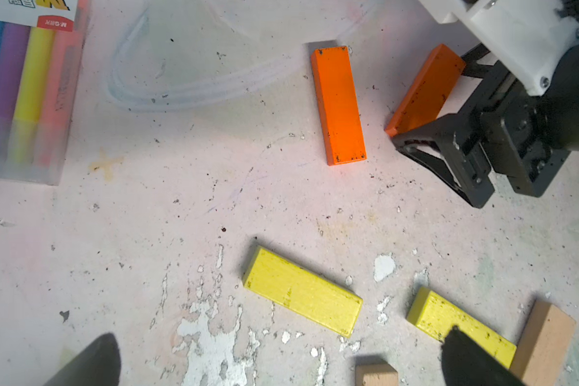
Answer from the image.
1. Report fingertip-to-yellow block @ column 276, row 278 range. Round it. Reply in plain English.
Measured from the fingertips, the yellow block @ column 276, row 278 is 6 inches away.
